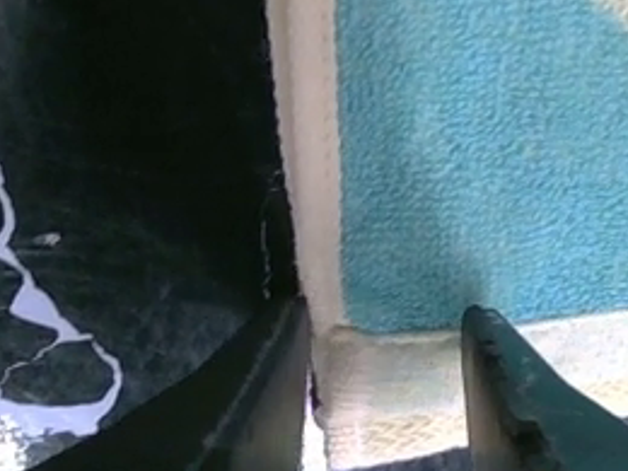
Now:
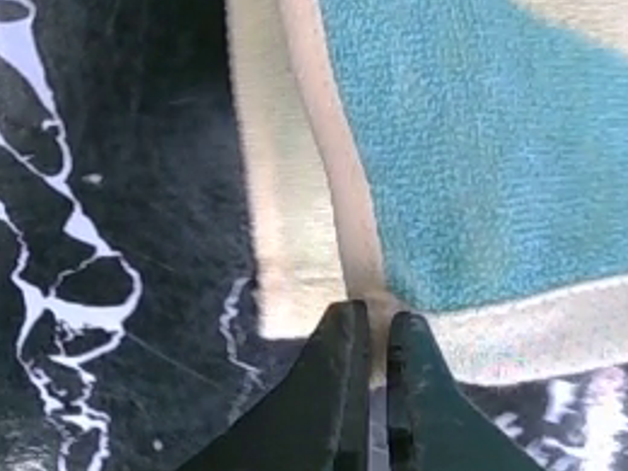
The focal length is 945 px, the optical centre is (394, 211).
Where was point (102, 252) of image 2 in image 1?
[66, 336]
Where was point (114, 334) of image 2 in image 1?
[88, 437]
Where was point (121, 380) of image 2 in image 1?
out of view
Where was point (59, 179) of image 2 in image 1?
out of view
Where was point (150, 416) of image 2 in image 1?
out of view
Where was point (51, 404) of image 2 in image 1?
out of view
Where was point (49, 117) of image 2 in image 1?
out of view
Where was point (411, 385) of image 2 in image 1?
on the gripper
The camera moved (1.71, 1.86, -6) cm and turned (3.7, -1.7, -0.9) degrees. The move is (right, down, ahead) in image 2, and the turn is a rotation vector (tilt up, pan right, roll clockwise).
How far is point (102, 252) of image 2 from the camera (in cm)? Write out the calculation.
In image 1: (66, 336)
Lens distortion: small
Without the rotation = (66, 336) rotated by (-3.7, 1.7, 0.9) degrees = (91, 392)
Shift in y = 392 - 252 = 140 px
Pixels from centre = 392 - 211 = 181 px
Depth = (focal length * move down - pixels from centre * move ahead) / shift = (945 * 1.86 - 181 * (-6)) / 140 = (1757.7 - (-1086)) / 140 = 2843.7 / 140 = 20.3 cm
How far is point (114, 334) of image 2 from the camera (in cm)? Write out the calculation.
In image 1: (88, 437)
Lens distortion: small
Without the rotation = (88, 437) rotated by (-3.7, 1.7, 0.9) degrees = (110, 495)
Shift in y = 495 - 334 = 161 px
Pixels from centre = 495 - 211 = 284 px
Depth = (focal length * move down - pixels from centre * move ahead) / shift = (945 * 1.86 - 284 * (-6)) / 161 = (1757.7 - (-1704)) / 161 = 3461.7 / 161 = 21.5 cm
